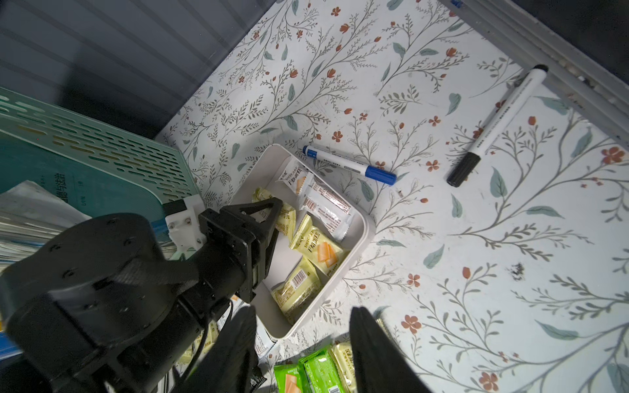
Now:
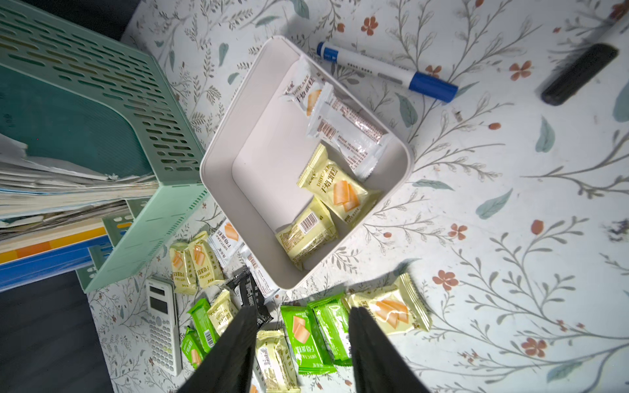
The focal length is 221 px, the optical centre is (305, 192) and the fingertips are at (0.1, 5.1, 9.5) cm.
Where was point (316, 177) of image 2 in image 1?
[304, 240]
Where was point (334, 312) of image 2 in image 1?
[323, 365]
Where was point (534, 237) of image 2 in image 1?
[466, 281]
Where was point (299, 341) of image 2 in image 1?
out of view
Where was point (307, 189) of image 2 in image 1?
[297, 250]
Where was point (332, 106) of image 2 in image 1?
[313, 188]
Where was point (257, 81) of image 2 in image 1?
[259, 170]
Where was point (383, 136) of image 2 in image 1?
[350, 208]
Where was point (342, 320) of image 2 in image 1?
[329, 371]
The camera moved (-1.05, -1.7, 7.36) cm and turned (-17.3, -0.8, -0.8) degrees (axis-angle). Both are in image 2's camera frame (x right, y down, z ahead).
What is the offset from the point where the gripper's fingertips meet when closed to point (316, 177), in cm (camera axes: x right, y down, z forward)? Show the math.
Match in image 1: (304, 240)
Lens distortion: small
With the camera's turn undone = (304, 240) rotated by (17.3, 0.8, 0.8) degrees = (307, 172)
Shift in x = 307 - 316 = -9 px, too small to triangulate
Depth by eye ~ 24.8 cm
Right of the camera = (x - centre x) * depth / focal length = (316 - 305) * 24.8 / 221 = 1.2 cm
Down from the camera = (y - centre y) * depth / focal length = (177 - 192) * 24.8 / 221 = -1.7 cm
From the fingertips = (right, down, depth) - fingertips = (1.2, -1.7, 24.8) - (0.1, 5.1, 9.5) = (1.1, -6.8, 15.3) cm
Is that point where the fingertips would close? no
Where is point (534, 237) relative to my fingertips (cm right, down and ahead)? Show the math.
Match in image 1: (466, 281)
Lens distortion: small
With the camera's turn undone = (466, 281) rotated by (17.3, 0.8, 0.8) degrees = (458, 212)
Shift in x = 458 - 534 = -76 px
Pixels from centre = 458 - 305 = 153 px
Depth = (focal length * move right - pixels from centre * move ahead) / shift = (221 * (-1.05) - 153 * 7.36) / (-76) = (-232.05 - 1126.08) / (-76) = -1358.13 / (-76) = 17.9 cm
Right of the camera ~ 18.7 cm
Down from the camera ~ 3.5 cm
From the fingertips = (right, down, depth) - fingertips = (18.7, 3.5, 17.9) - (0.1, 5.1, 9.5) = (18.6, -1.6, 8.4) cm
Is that point where the fingertips would close? no
